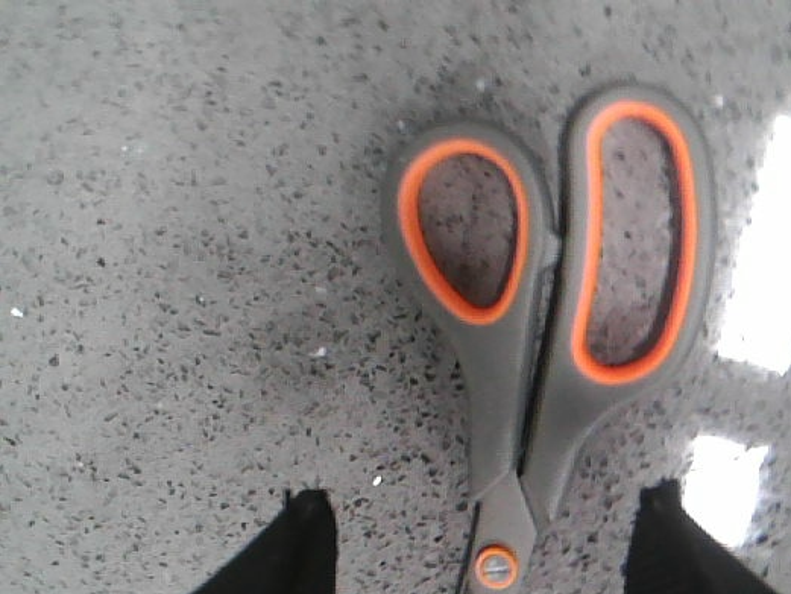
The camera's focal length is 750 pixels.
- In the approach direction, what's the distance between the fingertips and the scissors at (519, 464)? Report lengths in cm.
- The scissors at (519, 464) lie ahead of the gripper tips, along the gripper axis, by 6.7cm.
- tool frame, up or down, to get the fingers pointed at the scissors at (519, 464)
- In the gripper's own frame, pointing straight at the scissors at (519, 464) requires the gripper to move down.
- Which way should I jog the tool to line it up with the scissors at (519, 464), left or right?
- In the photo, the scissors at (519, 464) are found to the right of the gripper.
